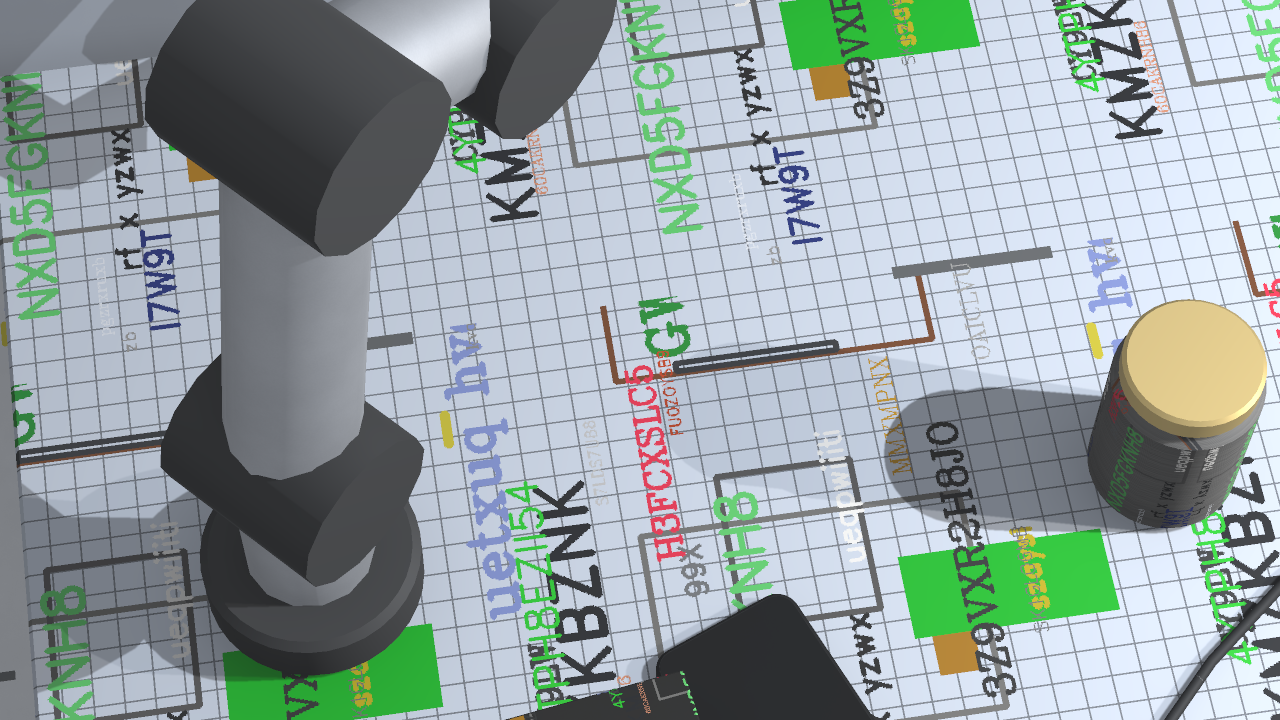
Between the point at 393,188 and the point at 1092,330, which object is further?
the point at 1092,330

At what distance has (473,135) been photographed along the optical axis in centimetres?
169.2

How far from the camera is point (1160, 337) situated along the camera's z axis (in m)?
1.512

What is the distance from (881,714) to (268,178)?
0.472 meters

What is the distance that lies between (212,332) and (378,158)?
16.73 inches

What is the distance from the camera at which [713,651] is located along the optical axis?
5.073ft

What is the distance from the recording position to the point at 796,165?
1.684m

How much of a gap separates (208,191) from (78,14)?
11.2 cm

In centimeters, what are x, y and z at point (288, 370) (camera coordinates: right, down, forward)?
(-14.6, 0.4, 134.7)

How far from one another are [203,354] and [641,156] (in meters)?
0.249

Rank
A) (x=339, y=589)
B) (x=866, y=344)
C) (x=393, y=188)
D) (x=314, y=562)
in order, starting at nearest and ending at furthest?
1. (x=393, y=188)
2. (x=314, y=562)
3. (x=339, y=589)
4. (x=866, y=344)

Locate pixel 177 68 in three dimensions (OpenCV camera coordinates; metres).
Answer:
(-0.175, -0.110, 1.228)

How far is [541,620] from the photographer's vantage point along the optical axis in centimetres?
156.2

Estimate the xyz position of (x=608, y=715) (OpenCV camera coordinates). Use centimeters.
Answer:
(-1.4, 16.0, 146.0)

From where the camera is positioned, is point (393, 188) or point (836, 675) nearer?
point (393, 188)

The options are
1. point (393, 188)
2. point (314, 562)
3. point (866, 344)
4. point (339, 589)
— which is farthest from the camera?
point (866, 344)

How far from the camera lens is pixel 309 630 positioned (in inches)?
59.87

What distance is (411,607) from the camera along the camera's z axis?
5.083ft

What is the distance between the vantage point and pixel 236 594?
1529 mm

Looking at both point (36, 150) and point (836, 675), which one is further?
point (36, 150)

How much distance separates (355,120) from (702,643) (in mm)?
431

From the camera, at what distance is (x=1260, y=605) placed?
5.126 ft

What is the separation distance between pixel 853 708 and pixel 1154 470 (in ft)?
0.594
